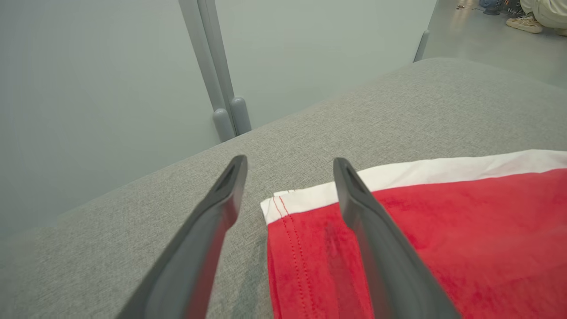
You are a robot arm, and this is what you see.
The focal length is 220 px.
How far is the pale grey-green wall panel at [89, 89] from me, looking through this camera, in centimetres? 34.5
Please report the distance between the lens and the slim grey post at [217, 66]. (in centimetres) 47.1
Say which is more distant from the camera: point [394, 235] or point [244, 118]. point [244, 118]
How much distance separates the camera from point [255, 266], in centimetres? 13.2
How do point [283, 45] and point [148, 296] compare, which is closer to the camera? point [148, 296]
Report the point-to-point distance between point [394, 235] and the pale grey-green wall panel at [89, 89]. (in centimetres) 46.6
